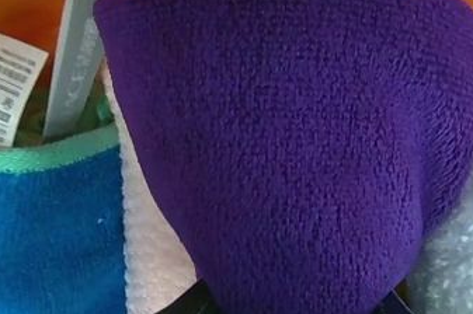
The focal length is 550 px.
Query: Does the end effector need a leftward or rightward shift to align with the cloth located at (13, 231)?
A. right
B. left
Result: B. left
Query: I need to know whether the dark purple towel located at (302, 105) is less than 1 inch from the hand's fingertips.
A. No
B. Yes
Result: A. No
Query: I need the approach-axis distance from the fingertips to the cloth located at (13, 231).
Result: 0.8 centimeters.
